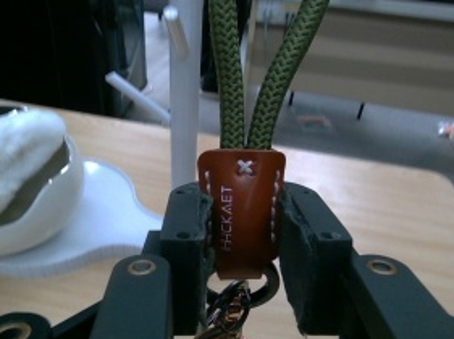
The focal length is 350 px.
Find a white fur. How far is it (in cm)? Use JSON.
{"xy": [7, 150], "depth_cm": 24.0}
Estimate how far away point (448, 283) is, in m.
0.328
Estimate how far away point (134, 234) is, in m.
0.333
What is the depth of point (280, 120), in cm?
200.0
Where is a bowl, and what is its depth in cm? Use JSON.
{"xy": [36, 215], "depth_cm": 26.4}
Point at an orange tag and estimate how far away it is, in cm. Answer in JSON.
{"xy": [239, 173], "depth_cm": 9.1}
